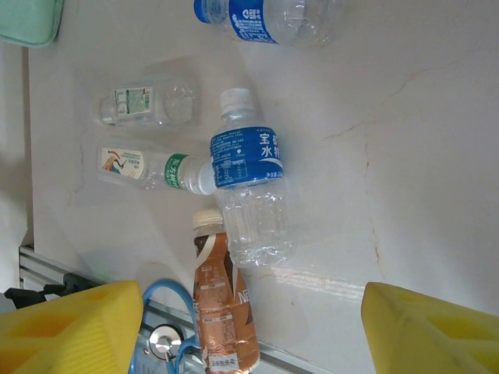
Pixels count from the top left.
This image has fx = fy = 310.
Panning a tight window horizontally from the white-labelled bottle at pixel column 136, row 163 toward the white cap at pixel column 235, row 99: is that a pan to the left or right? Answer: right
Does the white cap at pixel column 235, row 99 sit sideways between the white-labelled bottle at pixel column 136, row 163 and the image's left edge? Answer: no
